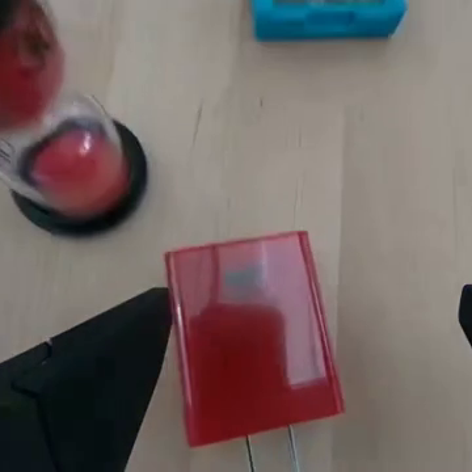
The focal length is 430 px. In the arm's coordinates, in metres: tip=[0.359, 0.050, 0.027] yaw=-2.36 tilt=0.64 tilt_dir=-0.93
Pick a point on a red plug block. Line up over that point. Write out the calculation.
Red plug block: at (251, 333)
Going straight down, the gripper lands at: (310, 311)
Gap right in the picture: about -0.018 m
Gap up in the picture: about -0.006 m
Picture right, in the arm's axes = (cos(yaw), sin(yaw)) = (cos(-2.36), sin(-2.36)) = (-0.710, -0.704)
Picture up, in the arm's axes = (-sin(yaw), cos(yaw)) = (0.704, -0.710)
Move = gap right * picture right + gap up * picture up = -0.018 * (-0.710, -0.704) + (-0.006) * (0.704, -0.710) = (0.009, 0.017) m
Goal = tip + move = (0.359, 0.050) + (0.009, 0.017) = (0.368, 0.067) m
Length of the move = sqrt(0.009^2 + 0.017^2) = 0.019 m
Lined up to begin with (within 0.02 m)? 0.019 < 0.02, so yes
